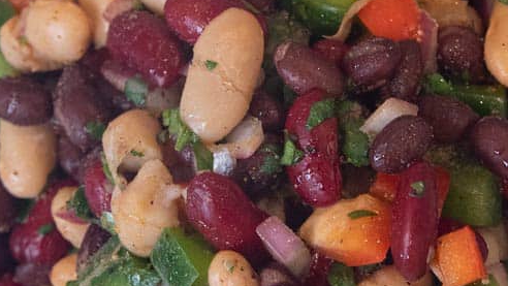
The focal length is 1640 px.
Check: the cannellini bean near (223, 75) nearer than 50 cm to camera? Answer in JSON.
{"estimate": true}
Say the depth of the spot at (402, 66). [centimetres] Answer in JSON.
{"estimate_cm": 21.4}
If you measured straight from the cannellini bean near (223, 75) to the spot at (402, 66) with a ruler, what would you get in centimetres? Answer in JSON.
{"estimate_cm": 2.3}
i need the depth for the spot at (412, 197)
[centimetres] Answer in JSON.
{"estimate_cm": 20.5}
